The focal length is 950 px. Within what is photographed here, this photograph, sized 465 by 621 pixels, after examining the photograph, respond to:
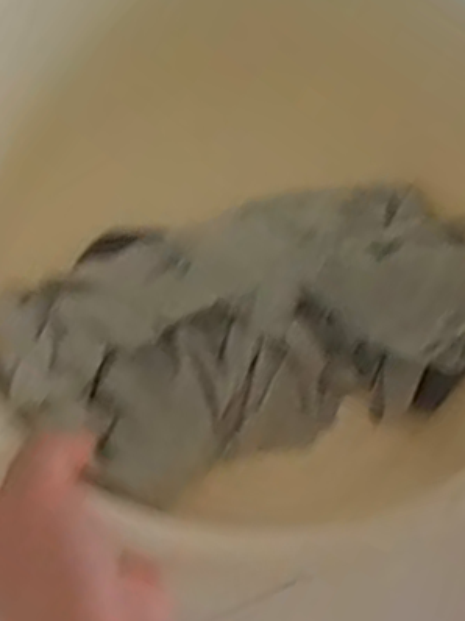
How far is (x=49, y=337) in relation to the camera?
0.50m

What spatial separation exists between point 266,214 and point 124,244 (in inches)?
3.45

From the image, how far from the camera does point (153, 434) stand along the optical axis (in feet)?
1.65

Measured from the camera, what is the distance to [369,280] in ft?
1.71

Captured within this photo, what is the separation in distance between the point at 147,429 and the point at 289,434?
80 mm

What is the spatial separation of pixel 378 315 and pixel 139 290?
0.13m

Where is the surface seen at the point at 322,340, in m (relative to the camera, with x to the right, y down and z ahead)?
(0.051, 0.017, 0.534)

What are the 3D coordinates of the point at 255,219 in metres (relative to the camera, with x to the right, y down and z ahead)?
(0.014, -0.055, 0.565)

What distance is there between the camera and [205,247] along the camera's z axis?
55.4 centimetres

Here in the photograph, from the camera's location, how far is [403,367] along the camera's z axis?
506mm

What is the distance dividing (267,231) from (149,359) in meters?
0.11

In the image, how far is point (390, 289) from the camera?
521mm

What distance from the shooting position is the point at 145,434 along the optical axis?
0.50 meters

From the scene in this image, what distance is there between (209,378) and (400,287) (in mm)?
115

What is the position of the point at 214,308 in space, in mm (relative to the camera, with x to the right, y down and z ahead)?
(-9, -2, 535)

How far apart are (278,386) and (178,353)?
5.7 cm

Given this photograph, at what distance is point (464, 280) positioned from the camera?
0.52 m

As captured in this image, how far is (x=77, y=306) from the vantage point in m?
0.51
